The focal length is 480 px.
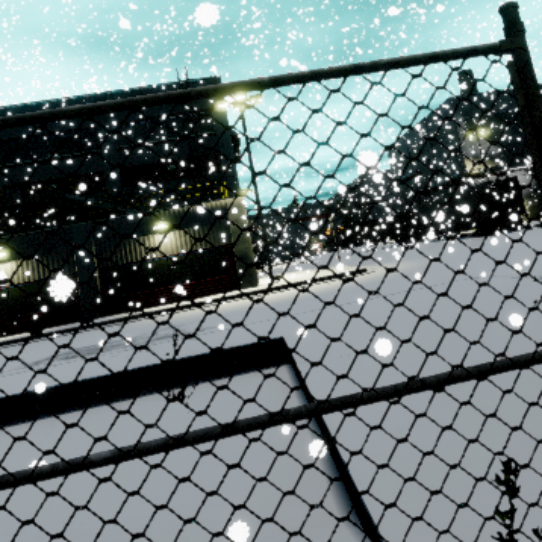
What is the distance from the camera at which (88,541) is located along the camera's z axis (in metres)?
4.18

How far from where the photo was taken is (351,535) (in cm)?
314

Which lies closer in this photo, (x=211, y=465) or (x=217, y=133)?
(x=211, y=465)

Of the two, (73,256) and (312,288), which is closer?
(312,288)

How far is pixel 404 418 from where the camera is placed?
12.7ft

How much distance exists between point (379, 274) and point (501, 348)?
16.3m

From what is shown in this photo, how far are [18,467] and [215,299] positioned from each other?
1649cm

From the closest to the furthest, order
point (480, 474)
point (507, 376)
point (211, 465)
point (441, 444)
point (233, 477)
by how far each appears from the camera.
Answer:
point (480, 474), point (441, 444), point (507, 376), point (233, 477), point (211, 465)

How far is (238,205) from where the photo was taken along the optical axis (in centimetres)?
2594

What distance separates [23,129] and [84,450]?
108 ft

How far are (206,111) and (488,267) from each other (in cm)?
2451

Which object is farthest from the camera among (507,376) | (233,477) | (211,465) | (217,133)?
(217,133)

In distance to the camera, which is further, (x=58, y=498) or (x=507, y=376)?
(x=58, y=498)

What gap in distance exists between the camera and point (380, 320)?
8.32 metres

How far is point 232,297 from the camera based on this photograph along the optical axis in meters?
22.9

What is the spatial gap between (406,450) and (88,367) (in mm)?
7820

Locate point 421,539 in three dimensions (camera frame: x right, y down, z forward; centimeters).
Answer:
(69, 119, 242)

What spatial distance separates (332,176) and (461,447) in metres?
2.38

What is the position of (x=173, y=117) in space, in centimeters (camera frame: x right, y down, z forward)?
(-698, -1114, 3369)

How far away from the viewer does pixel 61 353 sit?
51.5ft

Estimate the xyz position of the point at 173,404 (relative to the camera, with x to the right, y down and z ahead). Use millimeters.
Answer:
(-1416, 1880, 7696)

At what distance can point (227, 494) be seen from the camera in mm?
4456

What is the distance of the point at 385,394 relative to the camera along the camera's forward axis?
5.04 feet
